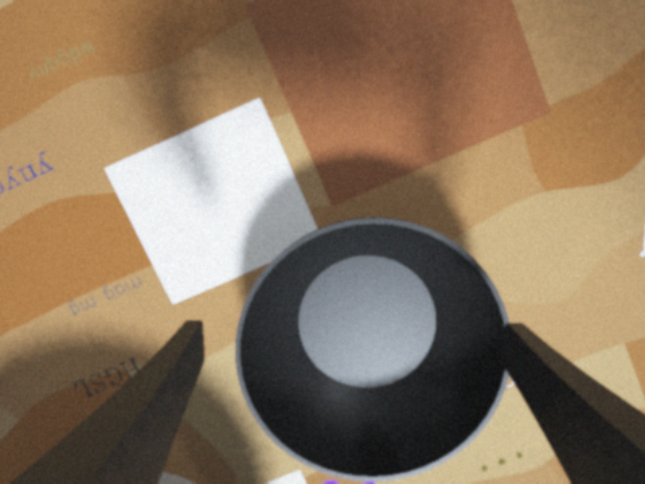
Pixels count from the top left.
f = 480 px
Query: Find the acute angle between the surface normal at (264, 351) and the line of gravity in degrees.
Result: 62°
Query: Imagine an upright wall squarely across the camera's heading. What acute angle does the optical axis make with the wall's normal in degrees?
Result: 80°
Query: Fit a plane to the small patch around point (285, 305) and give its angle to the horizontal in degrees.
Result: 49°
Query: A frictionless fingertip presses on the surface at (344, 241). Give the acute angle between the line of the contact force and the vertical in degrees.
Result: 53°
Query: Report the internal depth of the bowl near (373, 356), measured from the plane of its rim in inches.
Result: 1.3 inches
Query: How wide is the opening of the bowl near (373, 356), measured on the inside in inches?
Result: 3.5 inches
